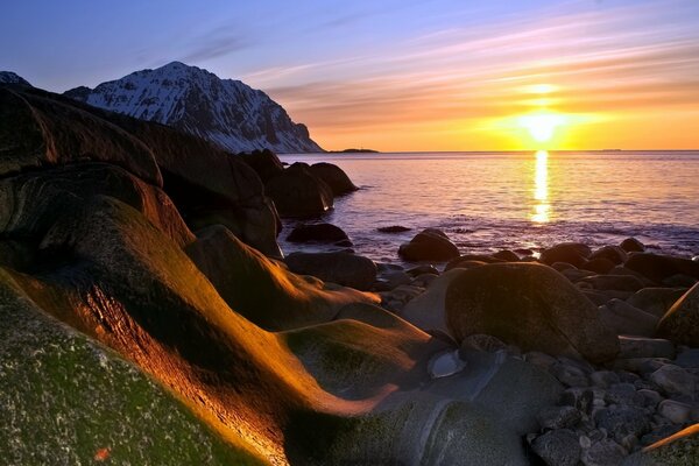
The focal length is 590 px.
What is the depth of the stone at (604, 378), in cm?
714.1
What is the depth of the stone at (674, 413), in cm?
592.2
